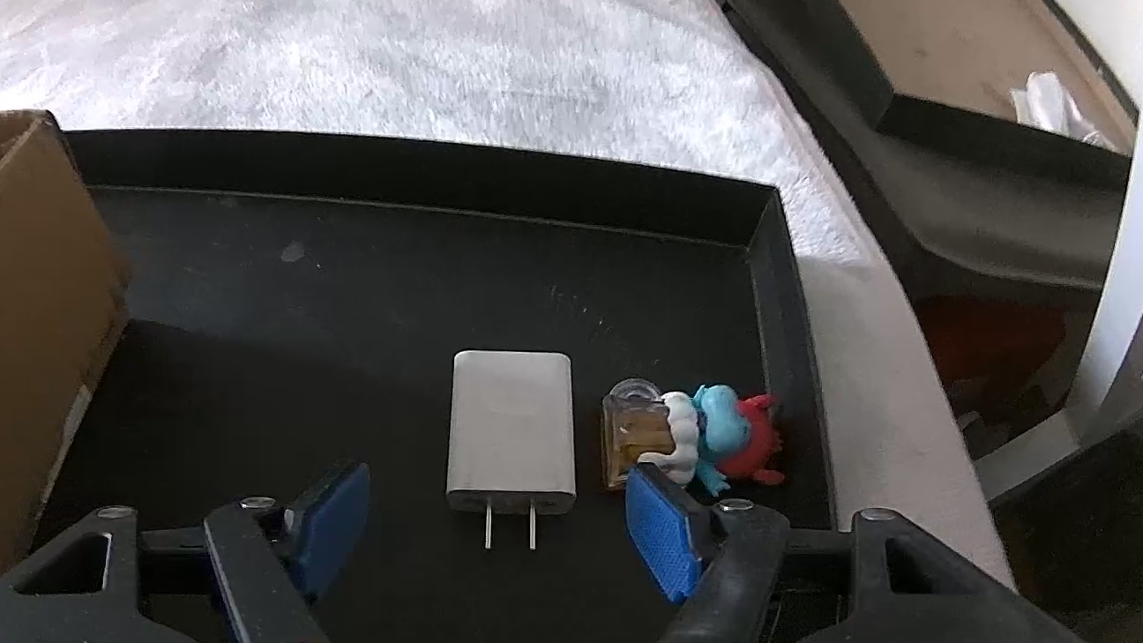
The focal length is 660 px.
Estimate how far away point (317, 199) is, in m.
0.256
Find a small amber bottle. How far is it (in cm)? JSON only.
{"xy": [635, 436], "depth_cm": 17.4}
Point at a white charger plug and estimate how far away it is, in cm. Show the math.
Pixel: (511, 431)
Edge pixels: (511, 352), (511, 513)
Span in pixels = 513 - 352 = 161 px
Physical span ~ 4.6 cm
Distance from the camera = focal length * physical span / span in pixels = 660 * 4.6 / 161 = 18.9 cm
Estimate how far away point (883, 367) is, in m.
0.207
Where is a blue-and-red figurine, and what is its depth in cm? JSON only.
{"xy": [732, 431], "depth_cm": 17.1}
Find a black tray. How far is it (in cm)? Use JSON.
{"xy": [437, 299], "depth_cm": 22.6}
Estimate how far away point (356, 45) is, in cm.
36.3
